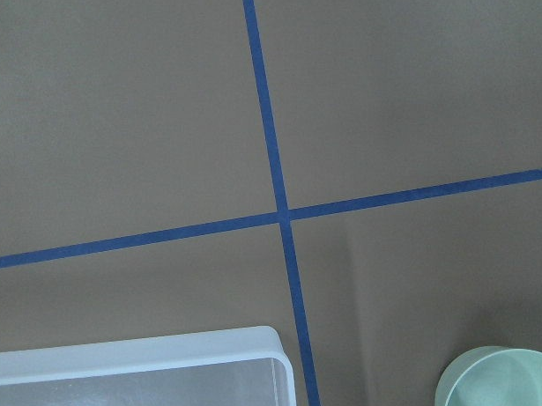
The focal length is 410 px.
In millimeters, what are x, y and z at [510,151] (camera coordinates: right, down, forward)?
(215, -46, 368)

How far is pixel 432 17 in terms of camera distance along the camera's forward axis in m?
0.374

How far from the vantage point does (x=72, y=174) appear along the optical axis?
37.0cm

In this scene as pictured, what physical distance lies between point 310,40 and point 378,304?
24.5 cm

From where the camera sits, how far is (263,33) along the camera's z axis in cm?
37.5

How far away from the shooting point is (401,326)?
0.362m

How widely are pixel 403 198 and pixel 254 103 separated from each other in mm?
159

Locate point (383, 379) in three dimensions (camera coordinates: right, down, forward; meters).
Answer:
(0.099, 0.155, 0.360)

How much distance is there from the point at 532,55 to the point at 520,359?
27.3cm

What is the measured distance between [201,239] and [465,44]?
0.977ft

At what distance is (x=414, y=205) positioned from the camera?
14.45 inches

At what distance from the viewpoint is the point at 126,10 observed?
0.377 m

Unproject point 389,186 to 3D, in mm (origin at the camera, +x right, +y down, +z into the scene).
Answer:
(107, -15, 368)

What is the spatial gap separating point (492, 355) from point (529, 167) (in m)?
0.168

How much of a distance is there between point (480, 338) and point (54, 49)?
46.5 cm

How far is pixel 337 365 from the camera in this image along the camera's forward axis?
1.184 ft

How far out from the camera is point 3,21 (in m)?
0.377

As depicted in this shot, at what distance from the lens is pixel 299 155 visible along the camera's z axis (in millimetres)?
370
